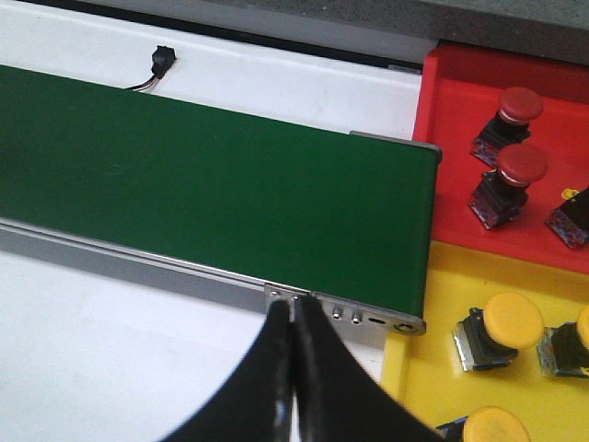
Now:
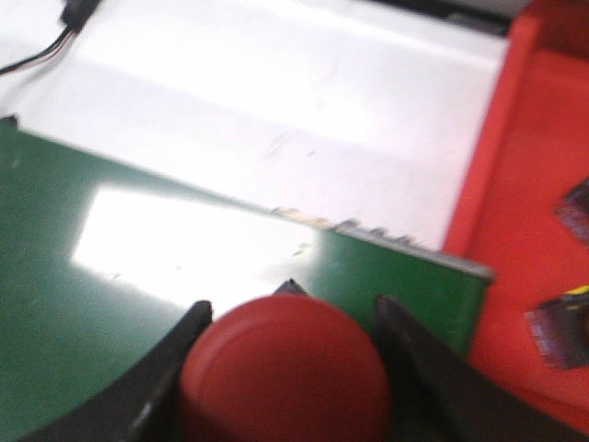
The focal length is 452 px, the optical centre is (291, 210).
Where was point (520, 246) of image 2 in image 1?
[452, 172]
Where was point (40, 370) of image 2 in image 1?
[182, 207]
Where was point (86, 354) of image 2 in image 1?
[210, 197]
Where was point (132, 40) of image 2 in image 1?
[197, 81]
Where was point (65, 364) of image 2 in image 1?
[198, 203]
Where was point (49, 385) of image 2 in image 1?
[188, 214]
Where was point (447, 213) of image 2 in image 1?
hidden
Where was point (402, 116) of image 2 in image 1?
[370, 113]
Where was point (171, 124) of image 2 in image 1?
hidden
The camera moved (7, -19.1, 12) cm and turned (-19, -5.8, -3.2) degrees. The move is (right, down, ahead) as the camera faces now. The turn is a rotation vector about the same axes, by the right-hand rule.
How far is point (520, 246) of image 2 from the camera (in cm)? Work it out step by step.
Same point in image 1: (452, 172)
Lens distortion: small
Corrected for the turn = (452, 172) rotated by (19, 5.8, 3.2) degrees = (530, 17)
Parallax in y = 17 - 246 = -229 px
Pixels from centre = 17 - 210 = -193 px
Depth = (focal length * move down - pixels from centre * move ahead) / parallax = (452 * (-19.1) - (-193) * 12) / (-229) = (-8633.2 - (-2316)) / (-229) = -6317.2 / (-229) = 27.6 cm
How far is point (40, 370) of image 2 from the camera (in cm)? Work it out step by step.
Same point in image 1: (182, 207)
Lens distortion: small
Corrected for the turn = (182, 207) rotated by (19, 5.8, 3.2) degrees = (229, 47)
Parallax in y = 47 - 370 = -323 px
Pixels from centre = 47 - 210 = -163 px
Depth = (focal length * move down - pixels from centre * move ahead) / parallax = (452 * (-19.1) - (-163) * 12) / (-323) = (-8633.2 - (-1956)) / (-323) = -6677.2 / (-323) = 20.7 cm
